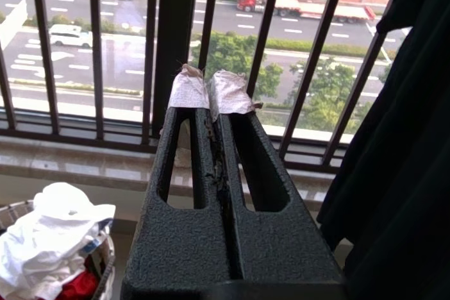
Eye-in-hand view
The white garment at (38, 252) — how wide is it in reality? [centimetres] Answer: Approx. 16.6 cm.
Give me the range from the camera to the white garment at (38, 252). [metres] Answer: Approx. 0.787 m.
